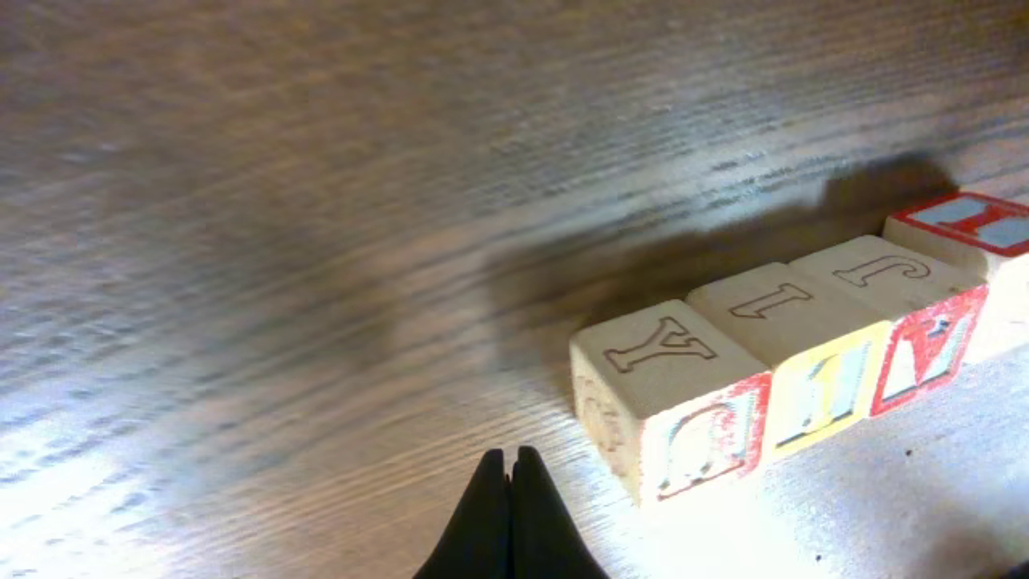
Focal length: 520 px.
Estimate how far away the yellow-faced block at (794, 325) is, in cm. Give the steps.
Physical span ≈ 4.1 cm
Endpoints: (765, 266), (845, 427)
Span in the image = √((845 − 765)² + (427 − 266)²) = 180 px
Depth = focal length × physical span / span in the image = 520 × 4.1 / 180 = 11.8 cm
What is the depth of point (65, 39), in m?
0.068
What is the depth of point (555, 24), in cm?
8.8
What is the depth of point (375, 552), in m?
0.129
